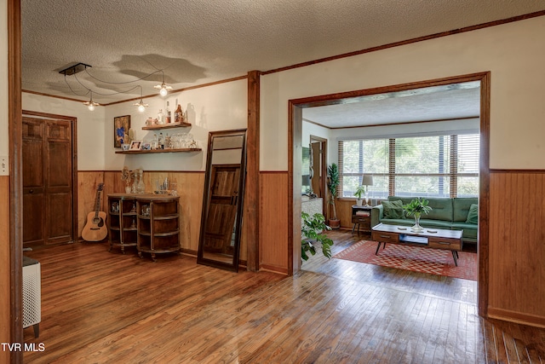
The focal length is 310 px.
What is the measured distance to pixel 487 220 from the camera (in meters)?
2.81

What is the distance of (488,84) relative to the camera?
9.12 ft

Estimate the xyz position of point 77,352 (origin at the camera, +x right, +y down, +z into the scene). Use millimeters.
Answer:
(-1432, 1248, 2254)

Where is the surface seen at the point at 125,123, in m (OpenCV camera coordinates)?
(-2.71, -1.08, 5.67)

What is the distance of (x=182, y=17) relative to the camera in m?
2.68

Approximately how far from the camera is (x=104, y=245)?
5.49 m

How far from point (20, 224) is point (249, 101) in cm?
287

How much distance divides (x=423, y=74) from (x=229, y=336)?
9.93 feet

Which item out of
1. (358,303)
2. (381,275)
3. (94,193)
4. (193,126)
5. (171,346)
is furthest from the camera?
(94,193)

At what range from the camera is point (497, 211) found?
2.77 metres

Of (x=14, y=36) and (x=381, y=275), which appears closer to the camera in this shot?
(x=14, y=36)

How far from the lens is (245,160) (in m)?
4.25

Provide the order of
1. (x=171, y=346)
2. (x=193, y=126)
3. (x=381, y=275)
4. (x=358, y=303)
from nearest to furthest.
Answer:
(x=171, y=346) → (x=358, y=303) → (x=381, y=275) → (x=193, y=126)

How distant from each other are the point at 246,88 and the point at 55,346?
11.3ft

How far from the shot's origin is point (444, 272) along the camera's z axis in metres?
4.23

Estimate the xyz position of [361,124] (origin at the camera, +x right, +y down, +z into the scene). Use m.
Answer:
(2.16, -1.39, 7.48)

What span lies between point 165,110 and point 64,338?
3636mm

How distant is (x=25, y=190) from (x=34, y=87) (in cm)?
167

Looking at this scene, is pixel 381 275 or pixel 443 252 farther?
pixel 443 252

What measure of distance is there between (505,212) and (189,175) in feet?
13.3

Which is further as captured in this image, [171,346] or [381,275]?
[381,275]

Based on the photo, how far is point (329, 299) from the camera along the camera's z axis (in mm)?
3197

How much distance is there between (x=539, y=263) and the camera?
262cm
